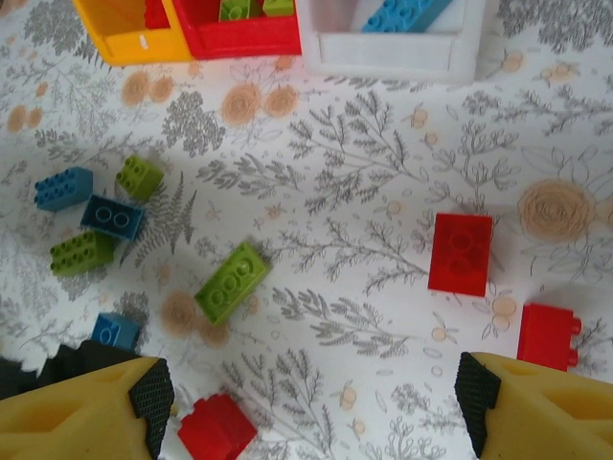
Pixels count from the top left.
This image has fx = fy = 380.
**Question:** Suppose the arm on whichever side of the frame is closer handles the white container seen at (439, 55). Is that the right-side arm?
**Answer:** Yes

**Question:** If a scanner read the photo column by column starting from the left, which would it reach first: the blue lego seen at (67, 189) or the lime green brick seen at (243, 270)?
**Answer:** The blue lego

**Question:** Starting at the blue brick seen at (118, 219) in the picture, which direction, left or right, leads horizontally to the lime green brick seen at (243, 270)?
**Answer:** Right

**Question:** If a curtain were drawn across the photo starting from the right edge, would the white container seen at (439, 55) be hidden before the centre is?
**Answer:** Yes

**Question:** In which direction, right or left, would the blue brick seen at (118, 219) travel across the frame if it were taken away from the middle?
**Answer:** Left

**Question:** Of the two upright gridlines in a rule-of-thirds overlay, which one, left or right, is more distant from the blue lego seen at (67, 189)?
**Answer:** Right

